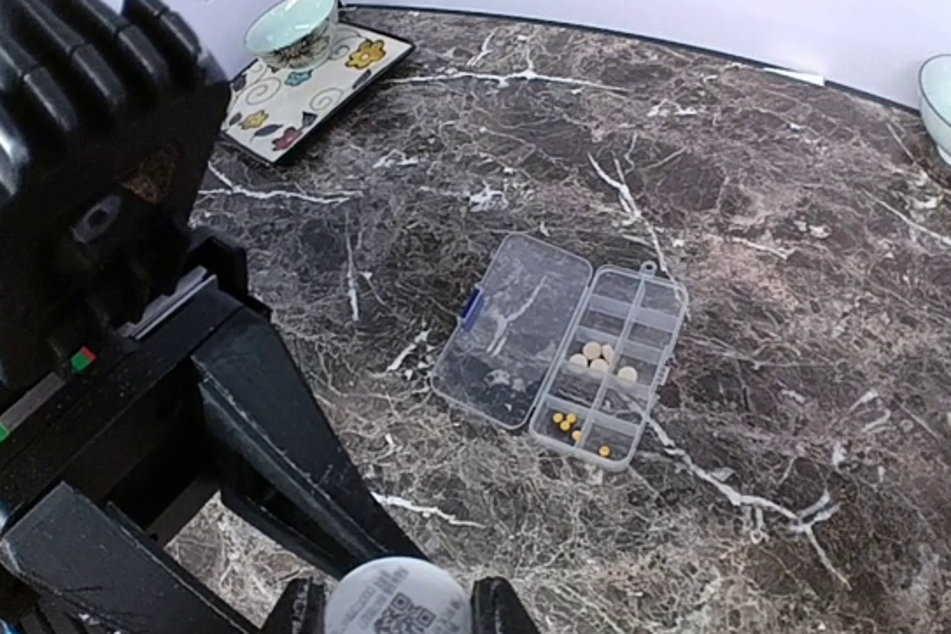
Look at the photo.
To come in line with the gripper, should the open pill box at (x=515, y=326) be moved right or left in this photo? left
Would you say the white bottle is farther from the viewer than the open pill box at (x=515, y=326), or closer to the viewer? closer
